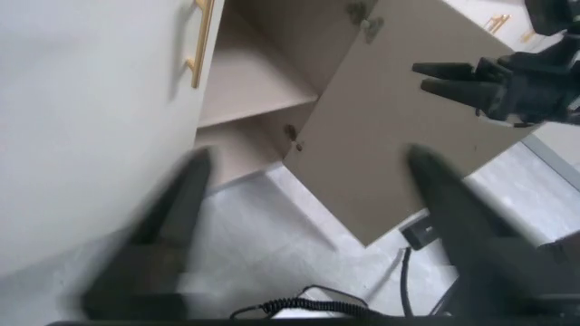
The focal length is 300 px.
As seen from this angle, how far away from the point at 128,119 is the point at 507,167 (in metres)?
2.182

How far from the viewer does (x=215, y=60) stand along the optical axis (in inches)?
29.22

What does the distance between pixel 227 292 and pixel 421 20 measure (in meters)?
0.807

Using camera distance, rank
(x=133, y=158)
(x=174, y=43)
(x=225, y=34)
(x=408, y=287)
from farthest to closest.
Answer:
(x=408, y=287)
(x=225, y=34)
(x=133, y=158)
(x=174, y=43)

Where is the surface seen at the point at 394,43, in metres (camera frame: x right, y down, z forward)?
(0.230, -0.262, 0.630)

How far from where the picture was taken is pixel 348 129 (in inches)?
31.09

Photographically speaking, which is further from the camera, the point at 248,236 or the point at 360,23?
the point at 248,236

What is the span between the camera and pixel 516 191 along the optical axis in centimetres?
172.7

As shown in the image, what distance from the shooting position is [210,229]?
893 millimetres

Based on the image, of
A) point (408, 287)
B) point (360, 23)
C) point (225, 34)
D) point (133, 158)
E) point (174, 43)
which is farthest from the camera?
point (408, 287)

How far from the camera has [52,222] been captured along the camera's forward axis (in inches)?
20.49

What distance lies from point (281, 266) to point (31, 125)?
2.390 feet

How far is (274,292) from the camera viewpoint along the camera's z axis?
858 millimetres

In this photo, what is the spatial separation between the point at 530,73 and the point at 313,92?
54.9 centimetres

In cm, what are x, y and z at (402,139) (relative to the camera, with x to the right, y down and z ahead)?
(27.6, -6.2, 70.5)

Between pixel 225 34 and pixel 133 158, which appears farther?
pixel 225 34

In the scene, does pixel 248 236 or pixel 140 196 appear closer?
pixel 140 196

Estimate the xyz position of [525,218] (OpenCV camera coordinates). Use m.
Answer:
(1.311, 0.293, 1.599)

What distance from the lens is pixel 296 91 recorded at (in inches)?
31.50

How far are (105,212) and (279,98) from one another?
47.2 centimetres

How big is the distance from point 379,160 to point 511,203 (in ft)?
4.455

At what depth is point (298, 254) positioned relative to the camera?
96.2cm

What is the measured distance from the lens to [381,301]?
38.48 inches
